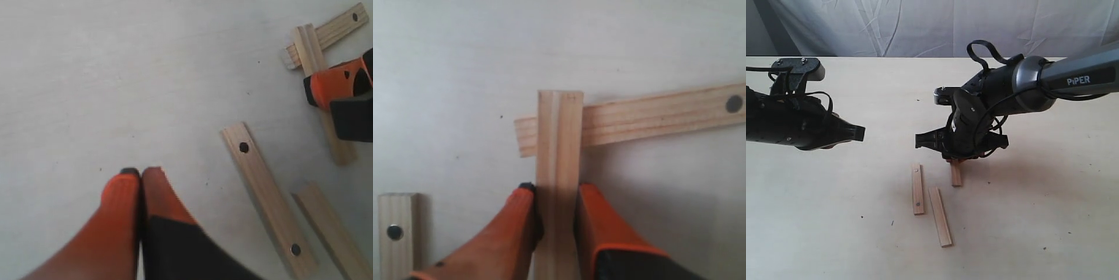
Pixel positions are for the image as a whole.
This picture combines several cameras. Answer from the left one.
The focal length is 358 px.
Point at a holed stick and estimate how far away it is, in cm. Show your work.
Position in the image: (269, 199)
Opposite edges: (255, 208), (284, 193)
Apparent span = √((284 - 255)² + (208 - 193)²) = 33 px
True span ≈ 2.4 cm
Depth = focal length · true span / apparent span = 358 · 2.4 / 33 = 26.0 cm
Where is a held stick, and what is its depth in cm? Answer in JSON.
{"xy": [309, 48], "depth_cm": 30.6}
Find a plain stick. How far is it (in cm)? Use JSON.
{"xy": [336, 234], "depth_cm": 26.0}
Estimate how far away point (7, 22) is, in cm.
26.0
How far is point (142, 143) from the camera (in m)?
0.253
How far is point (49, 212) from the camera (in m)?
0.225
